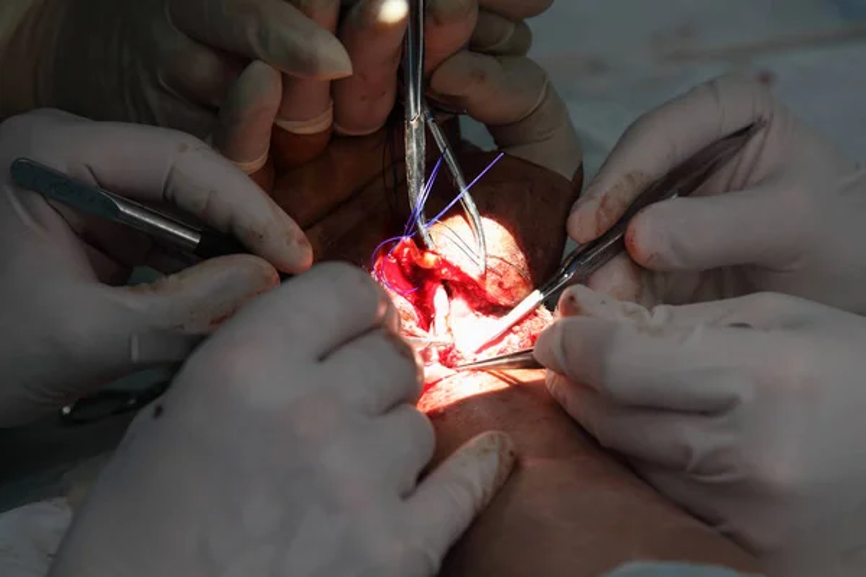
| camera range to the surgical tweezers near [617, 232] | 0.404 meters |
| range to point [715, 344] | 0.337 meters |
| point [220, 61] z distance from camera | 0.388 meters |
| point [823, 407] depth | 0.331 meters |
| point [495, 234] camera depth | 0.416 meters |
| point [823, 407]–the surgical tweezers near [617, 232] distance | 0.100 meters |
